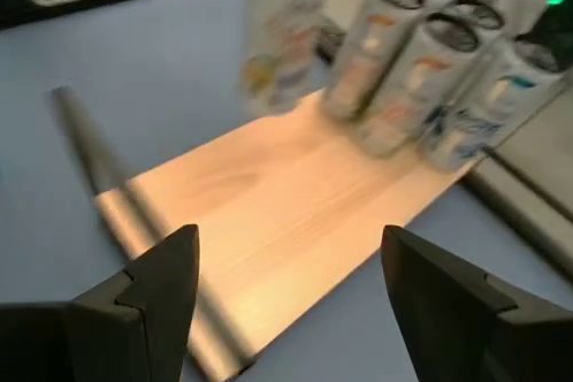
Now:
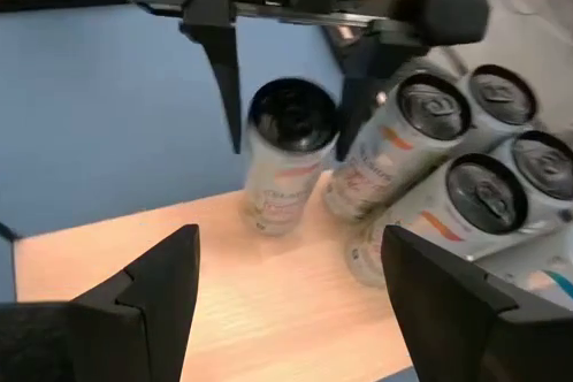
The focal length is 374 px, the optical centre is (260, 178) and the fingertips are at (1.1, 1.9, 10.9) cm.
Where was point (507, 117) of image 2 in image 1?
out of view
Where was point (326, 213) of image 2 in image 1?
[329, 117]
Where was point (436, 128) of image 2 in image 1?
[406, 2]
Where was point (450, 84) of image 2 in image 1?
out of view
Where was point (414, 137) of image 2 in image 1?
[394, 11]
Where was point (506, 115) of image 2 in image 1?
out of view
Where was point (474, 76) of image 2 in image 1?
out of view
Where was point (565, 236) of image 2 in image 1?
[506, 51]
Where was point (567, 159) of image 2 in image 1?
[488, 10]
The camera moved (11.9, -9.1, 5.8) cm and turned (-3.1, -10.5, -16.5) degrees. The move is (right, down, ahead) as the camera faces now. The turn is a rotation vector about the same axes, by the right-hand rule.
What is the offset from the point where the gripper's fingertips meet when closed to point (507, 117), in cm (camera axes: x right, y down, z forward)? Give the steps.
Match in image 1: out of view, so can't triangulate
Estimated depth ≈ 25.1 cm
Right of the camera ≈ 16.8 cm
Down from the camera ≈ -4.1 cm
From the fingertips = (right, down, depth) - fingertips = (16.8, -4.1, 25.1) - (1.1, 1.9, 10.9) = (15.7, -6.0, 14.2) cm
If I closed now, would that point be between the fingertips? no
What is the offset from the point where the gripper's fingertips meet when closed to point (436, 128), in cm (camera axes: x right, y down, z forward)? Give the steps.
Match in image 1: (406, 2)
Lens distortion: small
Corrected for the turn = (406, 2) rotated by (3.1, 10.5, 16.5) degrees = (552, 22)
Parallax in x = 552 - 436 = 116 px
Pixels from centre = 552 - 260 = 292 px
Depth = (focal length × move right - pixels from centre × move ahead) / parallax = (374 × 11.9 - 292 × 5.8) / 116 = (4450.6 - 1693.6) / 116 = 2757 / 116 = 23.8 cm
Right of the camera = (x - centre x) × depth / focal length = (436 - 260) × 23.8 / 374 = 11.2 cm
Down from the camera = (y - centre y) × depth / focal length = (128 - 178) × 23.8 / 374 = -3.2 cm
From the fingertips = (right, down, depth) - fingertips = (11.2, -3.2, 23.8) - (1.1, 1.9, 10.9) = (10.1, -5.1, 12.9) cm
If I closed now, would that point be between the fingertips? no
